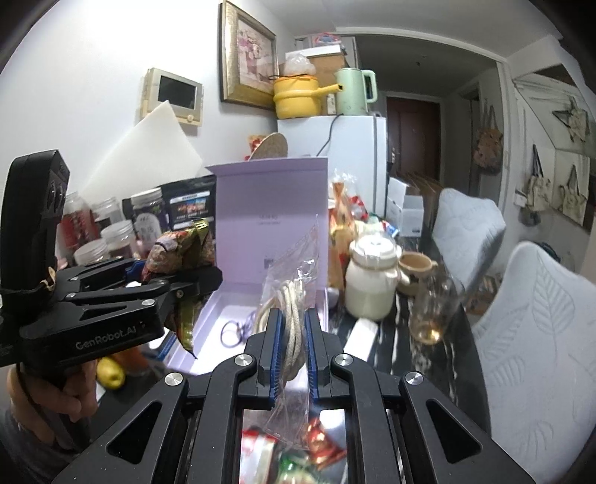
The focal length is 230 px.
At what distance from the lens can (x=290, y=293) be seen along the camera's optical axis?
12.6cm

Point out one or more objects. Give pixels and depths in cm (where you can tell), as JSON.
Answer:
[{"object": "white crock", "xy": [371, 278], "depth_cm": 36.5}, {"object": "purple cord", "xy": [235, 328]}, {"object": "glass", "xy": [431, 308]}, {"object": "lilac box", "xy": [268, 223], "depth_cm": 42.9}, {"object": "snack bag", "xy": [178, 253], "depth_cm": 13.3}]

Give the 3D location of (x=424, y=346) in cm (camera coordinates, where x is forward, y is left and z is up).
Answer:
(33.9, -23.4, -16.4)

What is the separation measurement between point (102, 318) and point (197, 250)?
79 millimetres

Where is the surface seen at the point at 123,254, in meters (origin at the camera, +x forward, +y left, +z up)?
(0.286, 0.263, 0.000)

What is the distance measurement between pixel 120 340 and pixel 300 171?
1.296 ft

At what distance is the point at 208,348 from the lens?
0.364m

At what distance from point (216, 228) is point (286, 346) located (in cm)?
37.5

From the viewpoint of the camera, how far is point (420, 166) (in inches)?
123.94

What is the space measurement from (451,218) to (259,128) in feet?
3.011

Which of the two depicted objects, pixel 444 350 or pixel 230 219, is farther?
pixel 230 219

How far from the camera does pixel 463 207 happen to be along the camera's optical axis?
1.986 ft

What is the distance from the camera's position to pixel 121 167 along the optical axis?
389 mm

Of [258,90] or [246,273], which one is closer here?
[246,273]

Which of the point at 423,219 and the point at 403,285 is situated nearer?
the point at 403,285

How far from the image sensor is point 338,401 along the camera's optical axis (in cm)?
6.3

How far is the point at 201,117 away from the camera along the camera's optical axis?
598 mm

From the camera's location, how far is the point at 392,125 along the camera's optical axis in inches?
119.65
